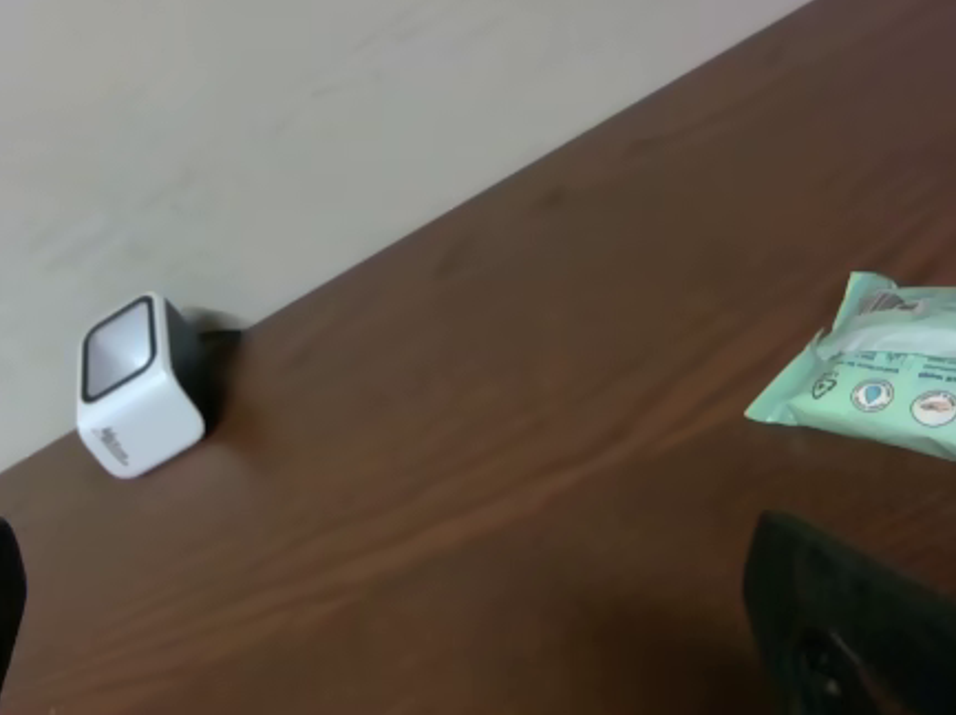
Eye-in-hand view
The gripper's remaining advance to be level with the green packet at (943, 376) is 13.0 centimeters.
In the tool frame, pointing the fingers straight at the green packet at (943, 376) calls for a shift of 18.3 centimeters to the right and 4.0 centimeters down.
